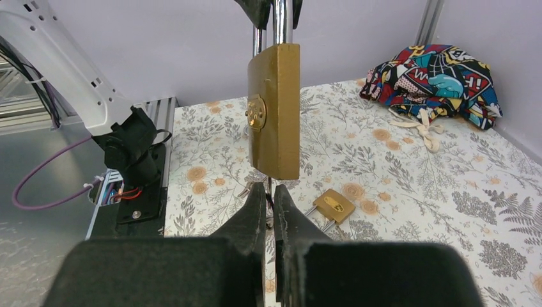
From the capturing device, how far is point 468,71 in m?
0.598

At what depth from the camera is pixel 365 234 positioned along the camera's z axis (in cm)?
43.8

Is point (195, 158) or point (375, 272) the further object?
point (195, 158)

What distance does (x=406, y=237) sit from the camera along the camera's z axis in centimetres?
42.9

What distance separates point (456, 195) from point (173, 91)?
0.705 metres

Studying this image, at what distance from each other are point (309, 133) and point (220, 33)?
33.5 cm

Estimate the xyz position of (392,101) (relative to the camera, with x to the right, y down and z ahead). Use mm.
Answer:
(285, -133, 663)

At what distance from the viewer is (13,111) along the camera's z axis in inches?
30.06

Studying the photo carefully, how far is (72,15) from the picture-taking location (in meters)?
0.594

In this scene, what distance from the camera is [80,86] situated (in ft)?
1.249

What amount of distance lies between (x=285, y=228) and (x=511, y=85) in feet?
2.372

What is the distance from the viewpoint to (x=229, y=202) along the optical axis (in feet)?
1.630

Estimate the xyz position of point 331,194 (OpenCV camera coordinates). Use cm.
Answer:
(10.0, 6.6, 48.1)

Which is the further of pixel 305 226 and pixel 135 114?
pixel 135 114

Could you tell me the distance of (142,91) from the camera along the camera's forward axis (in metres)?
0.742

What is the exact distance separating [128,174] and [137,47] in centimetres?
35.0

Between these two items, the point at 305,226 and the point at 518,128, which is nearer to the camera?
the point at 305,226

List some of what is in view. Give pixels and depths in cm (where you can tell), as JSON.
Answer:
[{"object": "thin dark key", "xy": [268, 182]}, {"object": "padlock", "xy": [275, 109], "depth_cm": 10.6}]
